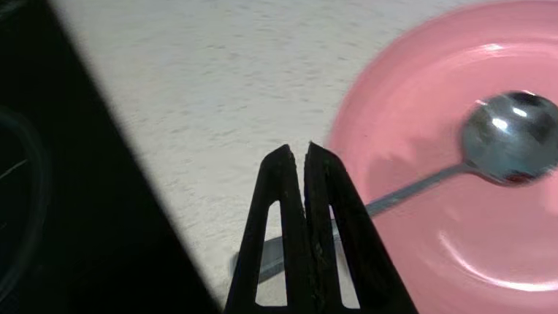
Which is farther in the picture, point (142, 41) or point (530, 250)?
point (142, 41)

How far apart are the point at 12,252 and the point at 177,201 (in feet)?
0.374

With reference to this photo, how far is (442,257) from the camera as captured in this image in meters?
0.234

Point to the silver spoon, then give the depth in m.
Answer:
(516,138), 0.234 m

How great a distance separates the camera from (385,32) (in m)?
0.295

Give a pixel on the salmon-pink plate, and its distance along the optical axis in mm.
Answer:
(553, 264), 225 mm

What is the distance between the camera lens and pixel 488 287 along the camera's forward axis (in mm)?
225

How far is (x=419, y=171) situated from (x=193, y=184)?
130 mm

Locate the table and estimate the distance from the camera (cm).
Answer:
(195, 60), 32.3 cm

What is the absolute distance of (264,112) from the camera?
292mm

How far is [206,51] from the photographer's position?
1.064ft

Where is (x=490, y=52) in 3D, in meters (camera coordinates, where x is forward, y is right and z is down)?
(0.262, 0.111, -0.055)

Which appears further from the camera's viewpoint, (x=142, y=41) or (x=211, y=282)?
(x=142, y=41)

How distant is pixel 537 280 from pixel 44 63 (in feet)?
1.171

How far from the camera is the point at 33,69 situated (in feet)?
1.187

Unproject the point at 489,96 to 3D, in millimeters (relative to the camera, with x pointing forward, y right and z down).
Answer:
(256, 109, -32)

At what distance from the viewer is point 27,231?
0.294 metres

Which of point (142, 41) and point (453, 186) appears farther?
point (142, 41)

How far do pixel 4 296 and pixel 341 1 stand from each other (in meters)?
0.283

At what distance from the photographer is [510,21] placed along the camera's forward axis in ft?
0.853
